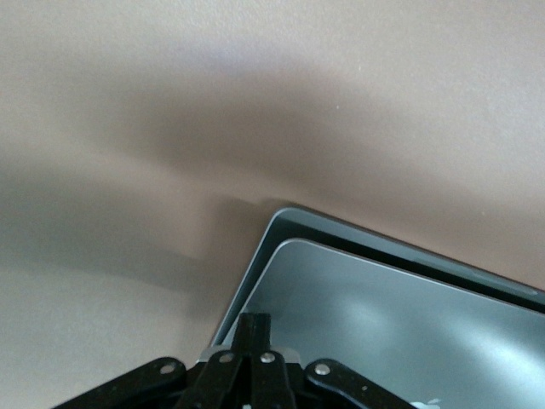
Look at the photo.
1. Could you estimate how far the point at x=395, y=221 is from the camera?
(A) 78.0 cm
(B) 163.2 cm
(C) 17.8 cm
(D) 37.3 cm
(C)
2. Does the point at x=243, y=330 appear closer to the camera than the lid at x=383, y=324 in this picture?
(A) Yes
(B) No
(A)
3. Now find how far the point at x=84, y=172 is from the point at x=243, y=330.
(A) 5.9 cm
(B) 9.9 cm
(B)
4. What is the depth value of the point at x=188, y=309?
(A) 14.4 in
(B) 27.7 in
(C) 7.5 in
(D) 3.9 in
(C)
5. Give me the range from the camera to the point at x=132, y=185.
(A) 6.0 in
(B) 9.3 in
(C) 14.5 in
(A)
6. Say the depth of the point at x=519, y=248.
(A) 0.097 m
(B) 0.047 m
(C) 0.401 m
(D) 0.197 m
(D)
